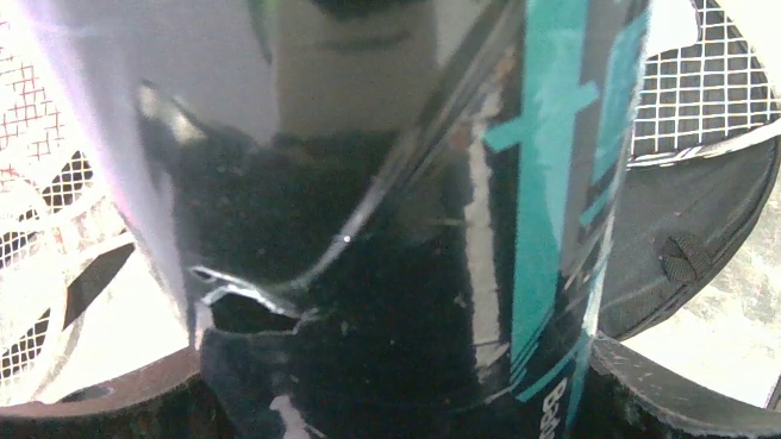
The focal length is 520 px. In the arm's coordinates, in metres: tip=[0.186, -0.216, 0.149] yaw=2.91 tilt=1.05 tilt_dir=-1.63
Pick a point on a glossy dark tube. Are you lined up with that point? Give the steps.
Glossy dark tube: at (352, 112)
Spot straight below the gripper: (426, 301)
Error right in the picture ~ 0.030 m, after correcting for the viewing angle (in raw pixels, the point is left of the landing spot)
Error up in the picture ~ 0.013 m
Picture right, in the arm's axes = (cos(yaw), sin(yaw)) = (cos(2.91), sin(2.91)) = (-0.973, 0.230)
Picture up, in the arm's axes = (-sin(yaw), cos(yaw)) = (-0.230, -0.973)
Move = error right * picture right + error up * picture up = 0.030 * (-0.973, 0.230) + 0.013 * (-0.230, -0.973) = (-0.032, -0.006) m
Target = tip + move = (0.186, -0.216) + (-0.032, -0.006) = (0.154, -0.222) m
Distance to move = sqrt((-0.032)**2 + (-0.006)**2) = 0.033 m
Lined up (within 0.02 m)? 0.033 >= 0.02, so no
